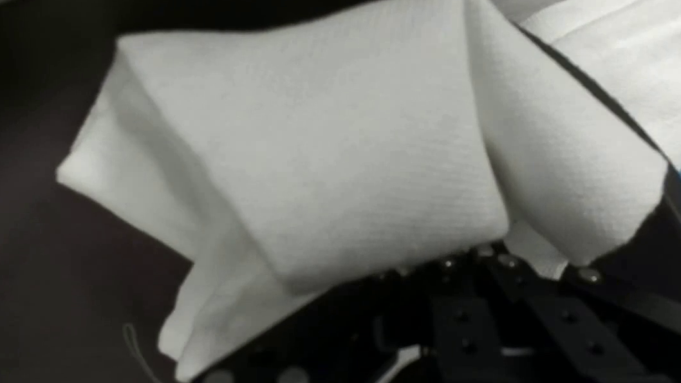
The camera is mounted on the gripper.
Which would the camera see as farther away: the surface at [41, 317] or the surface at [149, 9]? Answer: The surface at [41, 317].
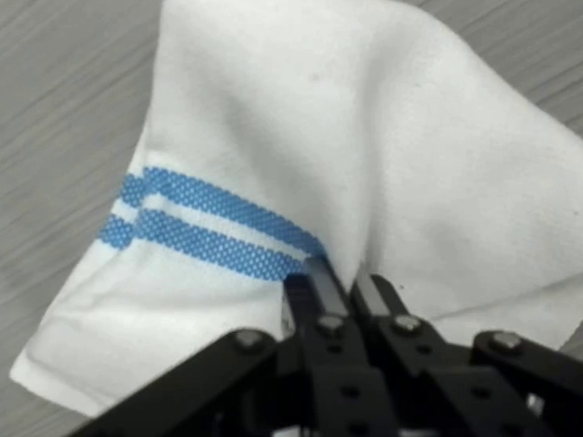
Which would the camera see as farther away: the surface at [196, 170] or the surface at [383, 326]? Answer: The surface at [196, 170].
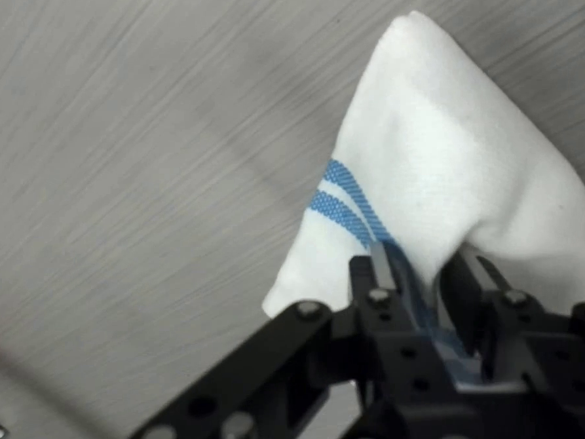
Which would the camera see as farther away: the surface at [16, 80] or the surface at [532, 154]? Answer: The surface at [16, 80].
